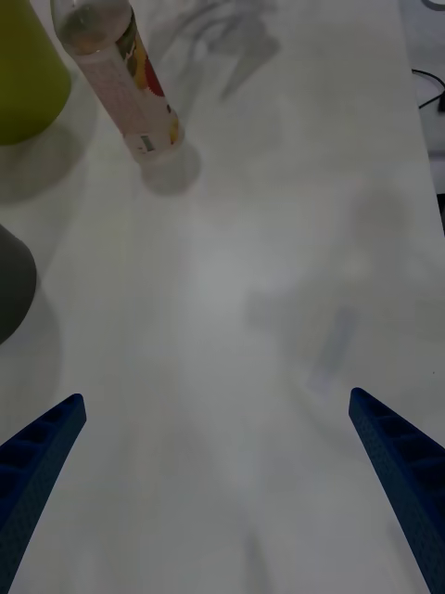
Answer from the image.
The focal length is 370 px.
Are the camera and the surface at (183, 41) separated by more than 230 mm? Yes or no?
Yes
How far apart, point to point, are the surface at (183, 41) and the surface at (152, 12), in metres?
0.080 m
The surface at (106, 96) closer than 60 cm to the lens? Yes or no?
Yes
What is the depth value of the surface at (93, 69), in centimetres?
29.8 cm
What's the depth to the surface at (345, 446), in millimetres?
302 mm
